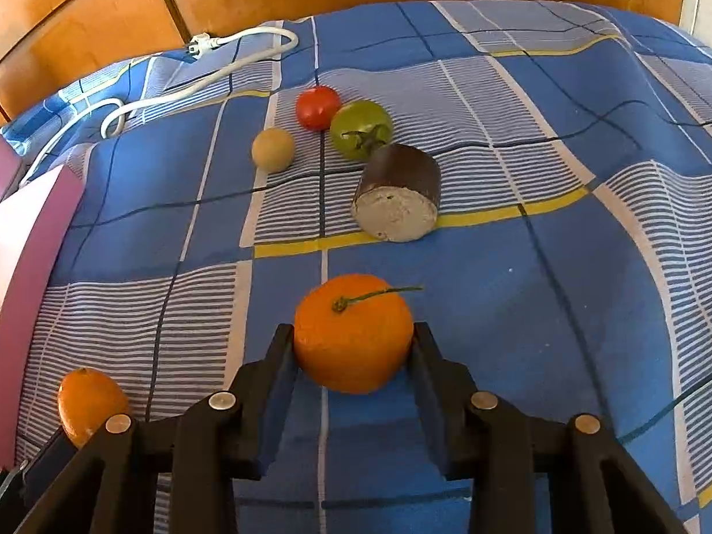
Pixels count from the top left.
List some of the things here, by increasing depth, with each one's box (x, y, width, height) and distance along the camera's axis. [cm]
green tomato: [330, 100, 63, 60], 17.1 cm
small beige ball: [251, 128, 44, 45], 19.0 cm
red cherry tomato: [295, 85, 46, 47], 20.3 cm

